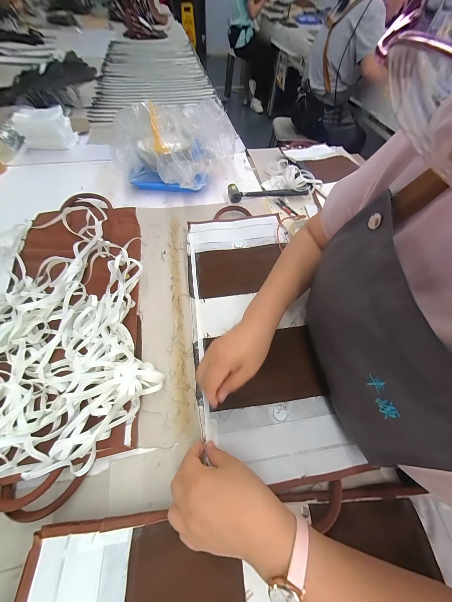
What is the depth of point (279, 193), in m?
0.584
